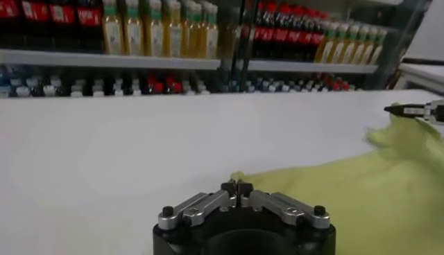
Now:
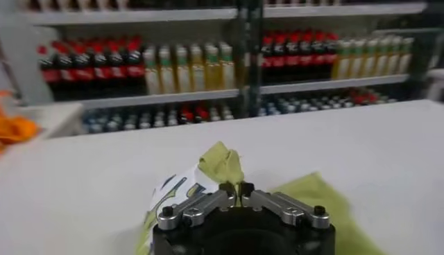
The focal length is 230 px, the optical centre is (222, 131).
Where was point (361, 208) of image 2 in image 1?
out of view
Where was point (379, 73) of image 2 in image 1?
[355, 62]
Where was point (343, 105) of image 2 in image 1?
[320, 90]
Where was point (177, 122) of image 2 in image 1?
[142, 94]
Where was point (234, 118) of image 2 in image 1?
[211, 94]
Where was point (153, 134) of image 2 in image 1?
[140, 105]
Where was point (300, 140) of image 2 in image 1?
[338, 125]
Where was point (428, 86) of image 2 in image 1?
[395, 79]
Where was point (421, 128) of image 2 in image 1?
hidden
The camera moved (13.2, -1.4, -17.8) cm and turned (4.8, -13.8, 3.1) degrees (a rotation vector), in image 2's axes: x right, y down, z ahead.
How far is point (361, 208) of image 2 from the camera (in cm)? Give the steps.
Match in image 1: out of view, so can't triangulate
Depth ~ 35.9 cm
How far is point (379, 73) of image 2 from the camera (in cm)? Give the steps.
Match in image 1: (355, 62)
Lens distortion: small
Without the rotation = (355, 62) rotated by (-4.8, 13.8, -3.1) degrees = (433, 62)
Shift in x = 433 - 379 = 54 px
Pixels from centre = 433 - 222 = 211 px
Depth = (focal length * move right - pixels from centre * move ahead) / shift = (230 * 13.2 - 211 * (-17.8)) / 54 = (3036 - (-3755.8)) / 54 = 6791.8 / 54 = 125.8 cm
